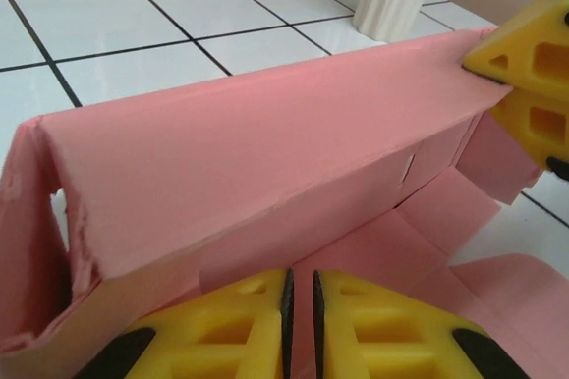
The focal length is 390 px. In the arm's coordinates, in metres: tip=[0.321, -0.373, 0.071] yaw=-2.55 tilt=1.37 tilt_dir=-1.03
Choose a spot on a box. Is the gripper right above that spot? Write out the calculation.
Box: at (260, 154)
Going straight down, the gripper lands at: (303, 286)
Offset right in the image ≈ -0.016 m
Offset up in the image ≈ 0.005 m
Image right, in the arm's axes = (cos(yaw), sin(yaw)) = (cos(-2.55), sin(-2.55)) = (-0.830, -0.558)
Image up, in the arm's axes = (-sin(yaw), cos(yaw)) = (0.558, -0.830)
Move = offset right × image right + offset up × image up = -0.016 × (-0.830, -0.558) + 0.005 × (0.558, -0.830) = (0.016, 0.005) m
Goal = tip + move = (0.321, -0.373) + (0.016, 0.005) = (0.337, -0.368) m
Length of the move = √(0.016² + 0.005²) = 0.017 m
Lined up (within 0.02 m)? 0.017 < 0.02, so yes
